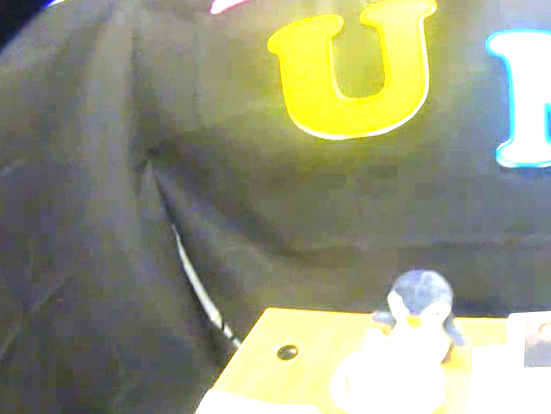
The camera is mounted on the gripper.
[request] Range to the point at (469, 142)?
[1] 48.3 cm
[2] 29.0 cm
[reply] 1
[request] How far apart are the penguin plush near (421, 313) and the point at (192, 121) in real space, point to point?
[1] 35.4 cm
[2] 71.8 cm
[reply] 2
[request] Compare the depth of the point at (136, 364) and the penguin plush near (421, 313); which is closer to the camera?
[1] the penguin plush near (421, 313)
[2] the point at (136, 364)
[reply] 1
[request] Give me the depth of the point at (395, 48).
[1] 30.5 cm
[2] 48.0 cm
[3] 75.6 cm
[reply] 2
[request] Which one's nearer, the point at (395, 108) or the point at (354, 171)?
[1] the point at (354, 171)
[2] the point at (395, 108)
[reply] 2
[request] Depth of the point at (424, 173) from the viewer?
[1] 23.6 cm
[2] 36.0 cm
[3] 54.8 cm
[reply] 3
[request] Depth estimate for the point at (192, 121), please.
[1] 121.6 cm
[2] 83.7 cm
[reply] 2
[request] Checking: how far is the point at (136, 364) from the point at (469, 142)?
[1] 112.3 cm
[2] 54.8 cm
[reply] 1
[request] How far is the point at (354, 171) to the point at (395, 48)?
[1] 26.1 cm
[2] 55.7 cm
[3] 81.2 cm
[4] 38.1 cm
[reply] 1
